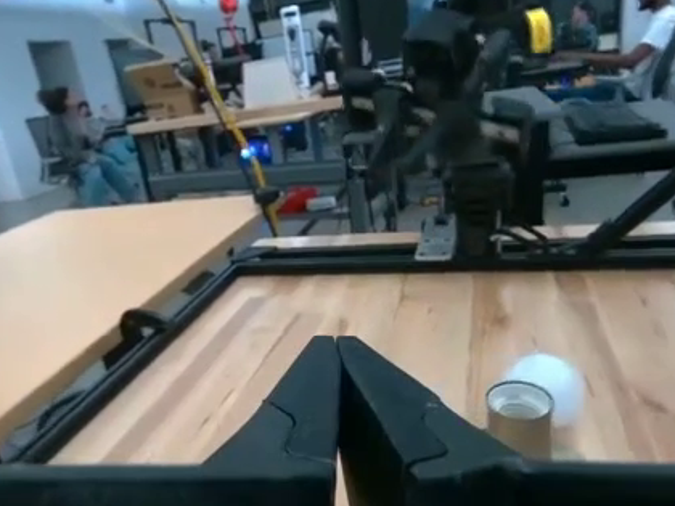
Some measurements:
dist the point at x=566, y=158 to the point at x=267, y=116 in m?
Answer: Roughly 1.84 metres in a straight line.
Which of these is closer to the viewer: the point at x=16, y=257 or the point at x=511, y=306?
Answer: Going with the point at x=511, y=306.
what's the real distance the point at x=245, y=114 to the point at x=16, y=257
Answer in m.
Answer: About 1.77 metres, straight-line.
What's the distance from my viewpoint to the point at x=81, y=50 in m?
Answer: Estimated at 5.65 metres.
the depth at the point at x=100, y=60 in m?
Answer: Close to 5.74 metres.
